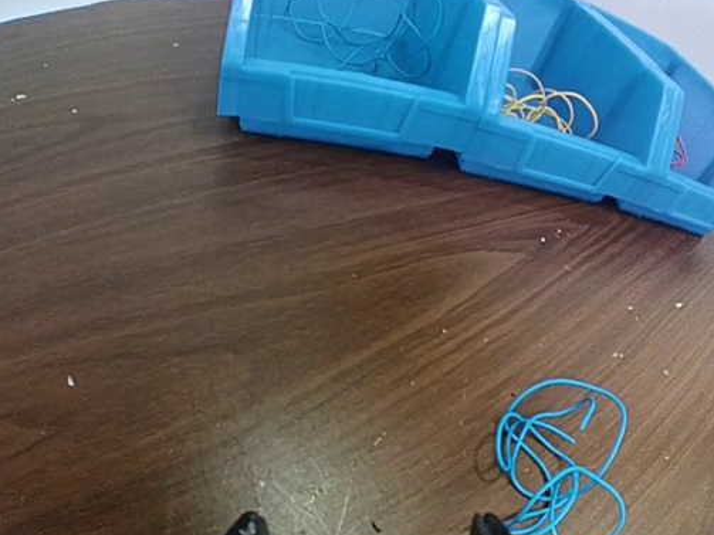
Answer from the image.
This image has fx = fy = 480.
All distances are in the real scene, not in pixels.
the point at column 145, row 514 to the point at column 430, row 355 straight line = 0.142 m
point-to-point distance the point at column 291, row 206–the point at column 222, row 247 = 0.049 m
the point at column 430, row 355 camera distance = 0.220 m
